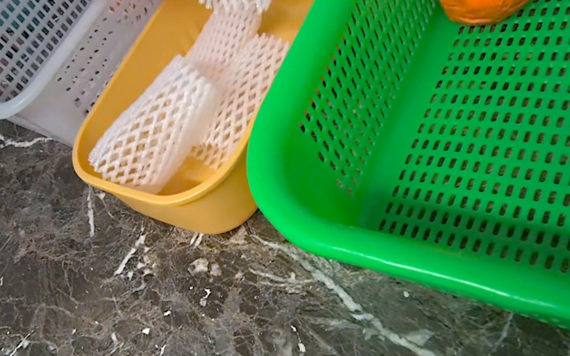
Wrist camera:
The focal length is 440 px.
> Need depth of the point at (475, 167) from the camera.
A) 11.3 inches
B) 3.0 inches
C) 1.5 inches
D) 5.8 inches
A
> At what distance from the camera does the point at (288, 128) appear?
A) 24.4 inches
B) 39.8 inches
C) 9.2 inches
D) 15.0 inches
C
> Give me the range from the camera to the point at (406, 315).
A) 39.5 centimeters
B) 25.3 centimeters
B
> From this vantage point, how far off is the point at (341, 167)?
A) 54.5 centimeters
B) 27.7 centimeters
B
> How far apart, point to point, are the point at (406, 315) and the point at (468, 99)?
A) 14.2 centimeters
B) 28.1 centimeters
A
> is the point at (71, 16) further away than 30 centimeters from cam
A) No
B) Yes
B
